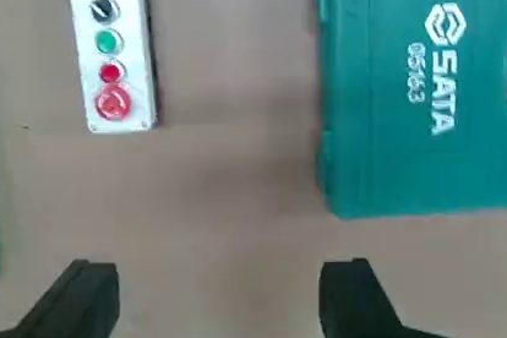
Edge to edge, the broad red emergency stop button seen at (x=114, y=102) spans 1.5 inches.
